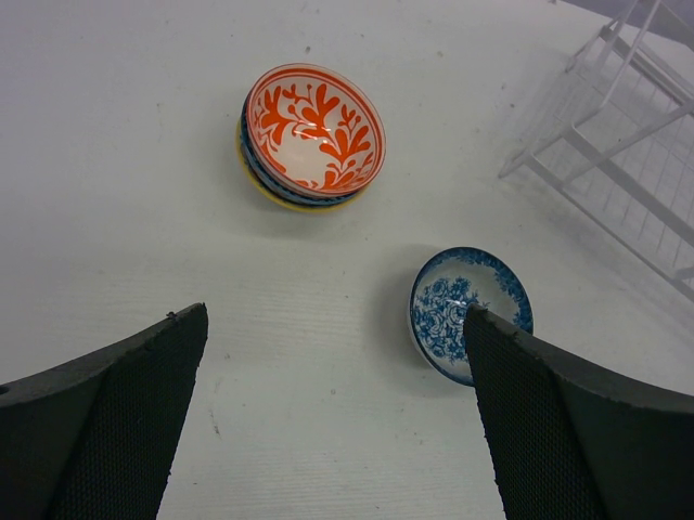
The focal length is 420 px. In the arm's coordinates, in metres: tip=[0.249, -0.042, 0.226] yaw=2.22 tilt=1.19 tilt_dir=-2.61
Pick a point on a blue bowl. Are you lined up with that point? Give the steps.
Blue bowl: at (461, 276)
Going straight down, the gripper lands at: (262, 375)
Error right in the image ~ 0.175 m
Error up in the image ~ 0.093 m
Image right, in the arm's axes = (cos(yaw), sin(yaw)) = (cos(2.22), sin(2.22)) = (-0.605, 0.797)
Image up, in the arm's axes = (-sin(yaw), cos(yaw)) = (-0.797, -0.605)
Move = error right * image right + error up * image up = 0.175 * (-0.605, 0.797) + 0.093 * (-0.797, -0.605) = (-0.180, 0.083) m
New position = tip + move = (0.249, -0.042) + (-0.180, 0.083) = (0.069, 0.041) m
Distance to move = sqrt((-0.180)**2 + 0.083**2) = 0.198 m
Lined up (within 0.02 m)? 0.198 >= 0.02, so no
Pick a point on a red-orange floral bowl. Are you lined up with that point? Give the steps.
Red-orange floral bowl: at (317, 132)
Going straight down, the gripper lands at: (262, 375)
Error right in the image ~ 0.027 m
Error up in the image ~ 0.208 m
Image right, in the arm's axes = (cos(yaw), sin(yaw)) = (cos(2.22), sin(2.22)) = (-0.605, 0.797)
Image up, in the arm's axes = (-sin(yaw), cos(yaw)) = (-0.797, -0.605)
Move = error right * image right + error up * image up = 0.027 * (-0.605, 0.797) + 0.208 * (-0.797, -0.605) = (-0.182, -0.104) m
New position = tip + move = (0.249, -0.042) + (-0.182, -0.104) = (0.067, -0.146) m
Distance to move = sqrt((-0.182)**2 + (-0.104)**2) = 0.210 m
Lined up (within 0.02 m)? 0.210 >= 0.02, so no
